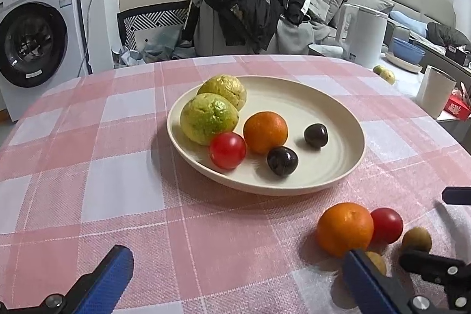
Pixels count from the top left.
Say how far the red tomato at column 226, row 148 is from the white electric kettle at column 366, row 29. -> Approx. 81.8cm
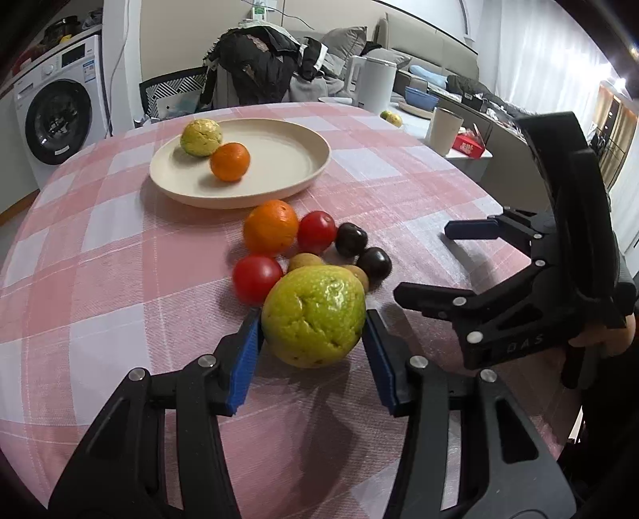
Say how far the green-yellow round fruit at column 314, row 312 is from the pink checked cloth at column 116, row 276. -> Approx. 16.0cm
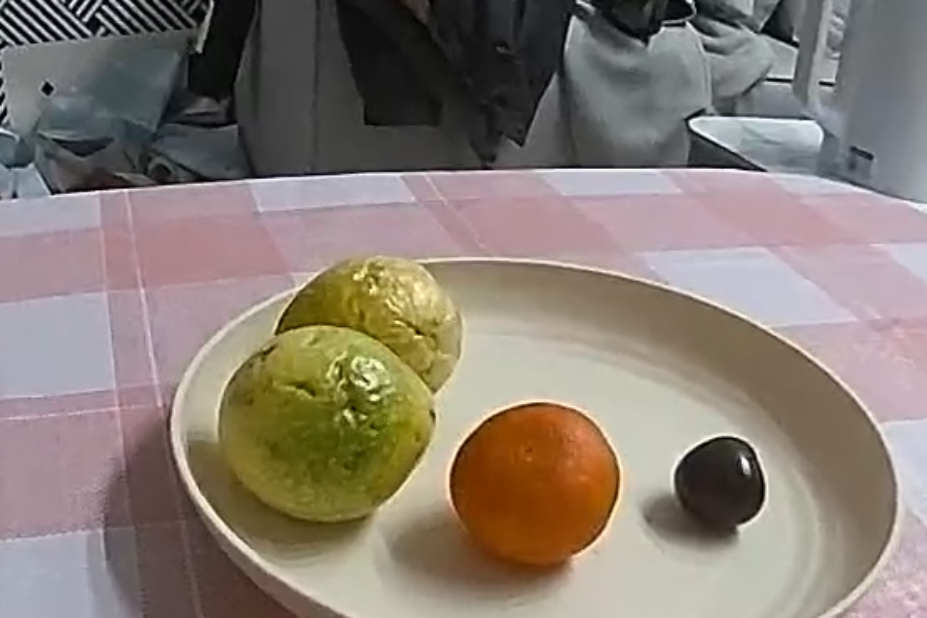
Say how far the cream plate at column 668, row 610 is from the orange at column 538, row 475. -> Approx. 4.8cm
